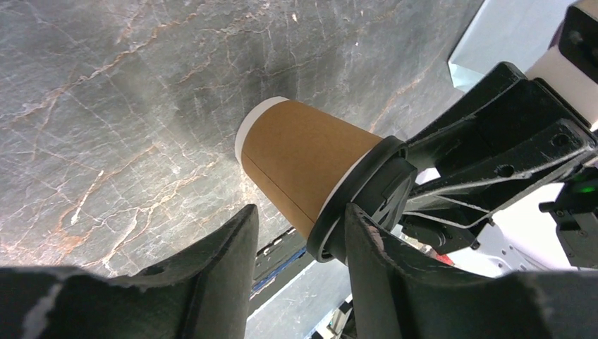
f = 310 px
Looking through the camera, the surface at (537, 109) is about 8 in away.
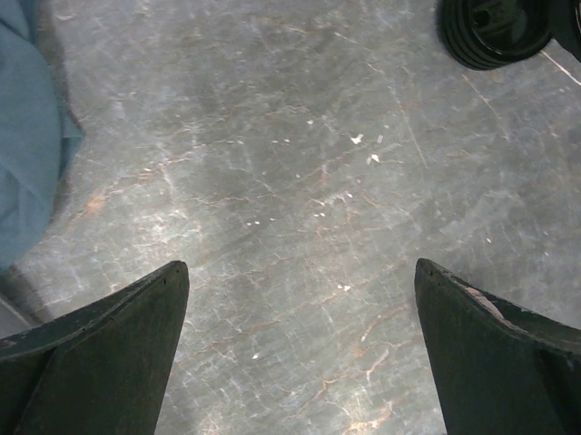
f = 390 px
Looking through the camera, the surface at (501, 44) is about 13 in away.
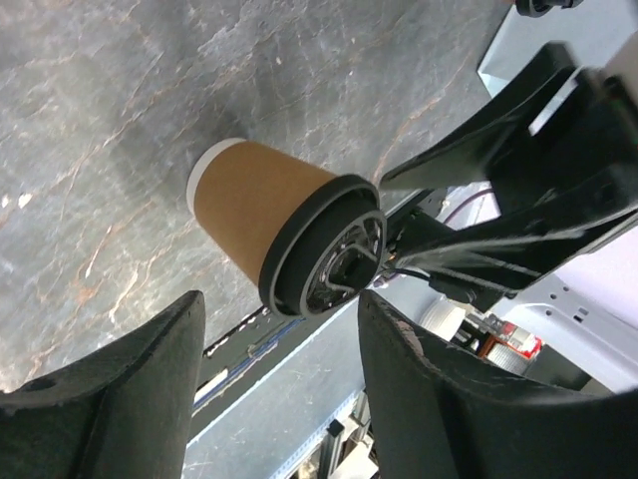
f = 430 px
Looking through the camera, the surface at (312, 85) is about 12 in away.
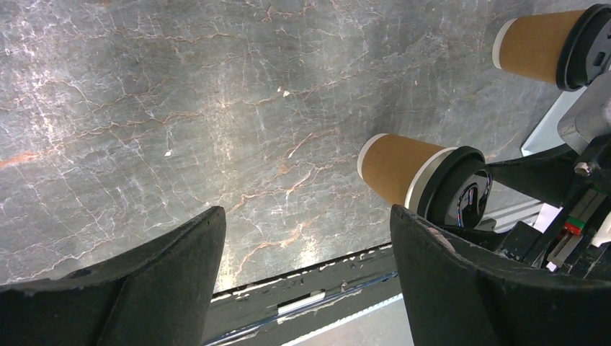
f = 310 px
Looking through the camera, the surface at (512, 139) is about 20 in away.
